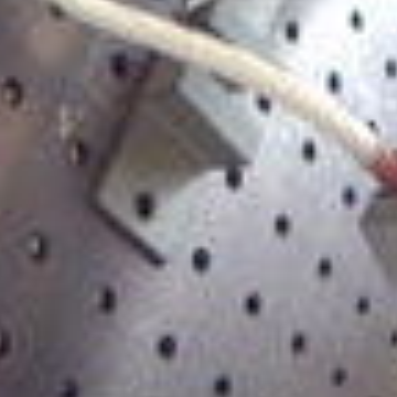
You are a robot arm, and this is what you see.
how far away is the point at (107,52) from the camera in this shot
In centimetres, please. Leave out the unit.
17.6
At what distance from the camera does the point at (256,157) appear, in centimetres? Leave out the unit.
20.3
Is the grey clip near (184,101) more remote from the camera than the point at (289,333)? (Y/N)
N
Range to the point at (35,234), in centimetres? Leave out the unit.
16.9
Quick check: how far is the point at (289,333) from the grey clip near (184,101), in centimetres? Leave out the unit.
8.5
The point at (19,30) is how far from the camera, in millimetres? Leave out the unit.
162
